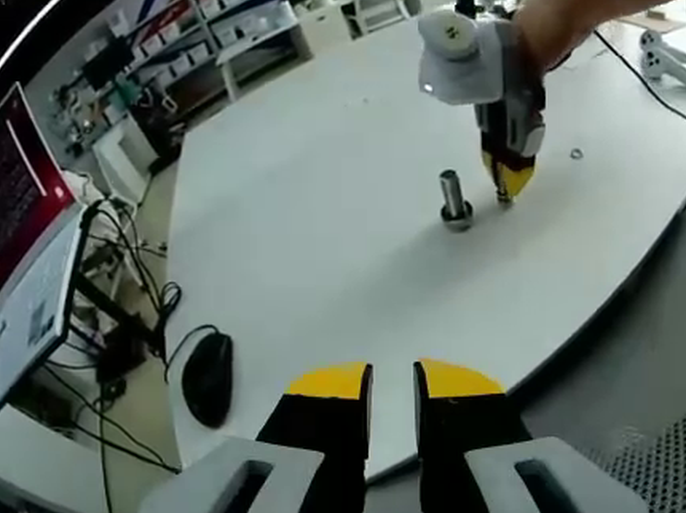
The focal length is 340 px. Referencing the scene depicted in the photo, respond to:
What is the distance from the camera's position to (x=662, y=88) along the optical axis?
33.1 centimetres

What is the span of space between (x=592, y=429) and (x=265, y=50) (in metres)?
5.276

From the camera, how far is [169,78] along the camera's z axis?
4.062m

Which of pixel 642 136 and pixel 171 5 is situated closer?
pixel 642 136

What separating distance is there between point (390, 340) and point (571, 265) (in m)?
0.189

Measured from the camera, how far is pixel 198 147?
2.990 feet

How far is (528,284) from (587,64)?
0.529 meters

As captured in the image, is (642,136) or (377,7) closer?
(642,136)

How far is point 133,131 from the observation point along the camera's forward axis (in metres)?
3.167

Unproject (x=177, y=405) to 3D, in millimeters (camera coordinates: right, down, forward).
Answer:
(-208, 188, 355)

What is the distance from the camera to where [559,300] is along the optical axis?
0.256 metres

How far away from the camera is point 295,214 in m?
0.490

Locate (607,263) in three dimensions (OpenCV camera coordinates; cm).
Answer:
(24.7, 1.5, 24.9)

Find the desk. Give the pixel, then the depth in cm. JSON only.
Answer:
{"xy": [319, 193], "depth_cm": 50.0}

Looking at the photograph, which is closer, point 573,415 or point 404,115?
point 573,415

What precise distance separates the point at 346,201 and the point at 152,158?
392.5 cm

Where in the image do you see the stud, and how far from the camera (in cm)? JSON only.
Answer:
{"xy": [455, 201], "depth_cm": 33.0}

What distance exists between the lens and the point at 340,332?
337 mm

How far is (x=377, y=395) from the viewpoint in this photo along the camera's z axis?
28.2 centimetres
